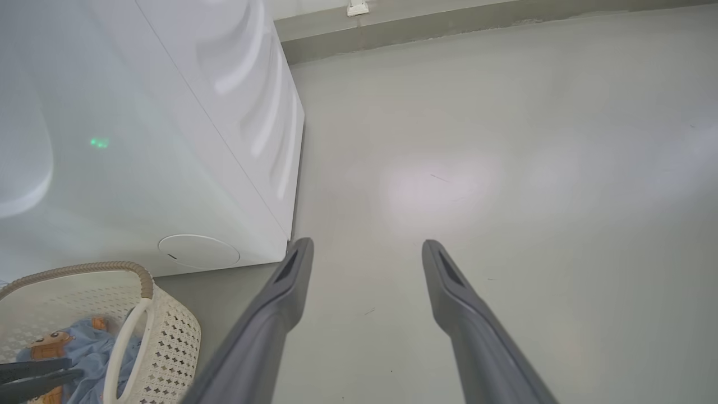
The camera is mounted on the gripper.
Is the washing machine seen at (x=168, y=141) more remote from the camera than the spot at (x=323, y=257)?
Answer:
No.
Judging by depth only, is the spot at (x=159, y=79) nearer to the viewer than the spot at (x=551, y=132)?
Answer:
Yes.
So how far is the round cap seen at (x=198, y=251) from the washing machine seen at (x=168, y=141)?
Answer:
Just about 207mm.
Depth reading at the round cap seen at (x=198, y=251)?
Answer:
About 388mm from the camera.
Tell me how far it is between the spot at (x=589, y=281) and the spot at (x=551, y=132).
Answer:
Close to 307mm.
Which one is more in the foreground, the spot at (x=480, y=151) or the spot at (x=169, y=298)?
Answer:
The closer one is the spot at (x=169, y=298).
